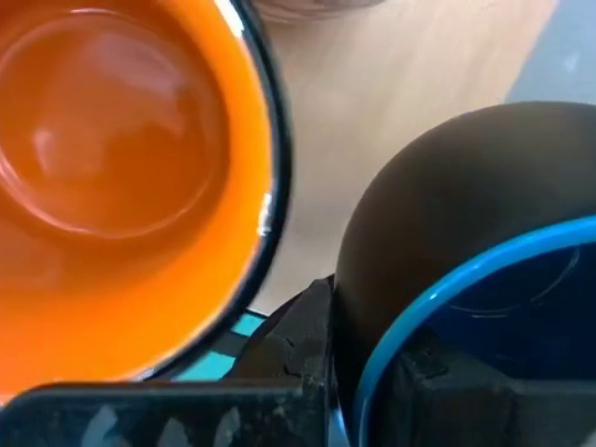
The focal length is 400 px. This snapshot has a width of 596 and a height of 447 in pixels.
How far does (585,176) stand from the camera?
66mm

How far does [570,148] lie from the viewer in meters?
0.073

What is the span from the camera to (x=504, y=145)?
0.079 metres

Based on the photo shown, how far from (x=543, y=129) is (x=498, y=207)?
2.5 centimetres

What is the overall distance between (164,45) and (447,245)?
0.418ft

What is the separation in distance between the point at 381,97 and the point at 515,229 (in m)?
0.128

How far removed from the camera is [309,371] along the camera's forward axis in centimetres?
6.0

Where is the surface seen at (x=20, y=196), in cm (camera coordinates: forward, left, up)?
(15.2, 10.4, 1.0)

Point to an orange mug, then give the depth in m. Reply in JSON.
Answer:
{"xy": [92, 174], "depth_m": 0.155}

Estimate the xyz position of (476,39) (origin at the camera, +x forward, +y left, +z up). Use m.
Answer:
(0.177, -0.079, 0.082)

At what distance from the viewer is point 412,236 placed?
76mm

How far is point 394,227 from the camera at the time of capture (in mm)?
82

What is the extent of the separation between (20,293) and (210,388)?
0.122 m

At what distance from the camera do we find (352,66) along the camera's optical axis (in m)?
0.172

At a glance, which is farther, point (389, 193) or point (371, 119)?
point (371, 119)

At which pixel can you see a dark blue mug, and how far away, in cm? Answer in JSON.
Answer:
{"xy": [488, 211], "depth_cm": 6.8}

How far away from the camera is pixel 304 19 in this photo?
0.163m

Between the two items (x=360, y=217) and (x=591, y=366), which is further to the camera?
(x=591, y=366)

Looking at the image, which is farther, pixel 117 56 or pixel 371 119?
pixel 371 119
